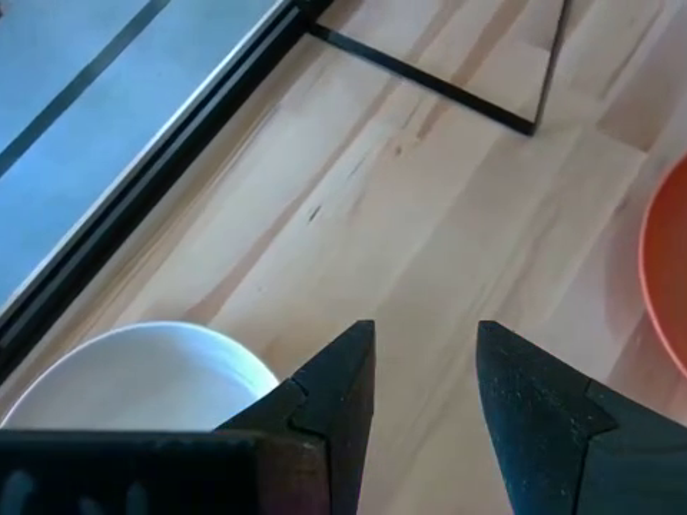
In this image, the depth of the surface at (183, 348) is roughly 29.9 cm.
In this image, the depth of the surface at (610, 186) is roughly 28.9 cm.
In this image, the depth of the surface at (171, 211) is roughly 35.5 cm.
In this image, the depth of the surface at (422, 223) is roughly 30.9 cm.
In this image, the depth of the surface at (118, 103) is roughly 162.8 cm.
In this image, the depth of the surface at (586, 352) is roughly 25.9 cm.
